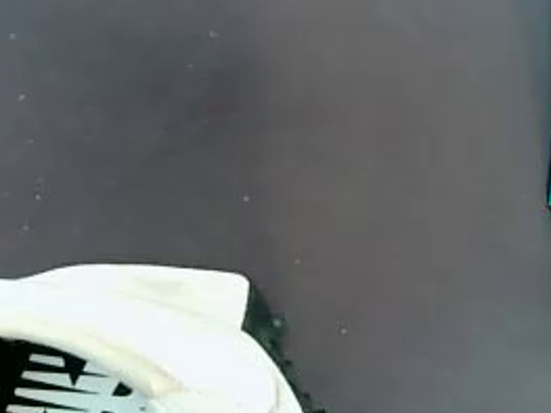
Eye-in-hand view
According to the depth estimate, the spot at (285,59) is 179 millimeters from the camera.
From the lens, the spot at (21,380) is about 113 millimeters away.
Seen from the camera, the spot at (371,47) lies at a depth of 185 millimeters.
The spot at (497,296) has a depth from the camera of 181 millimeters.
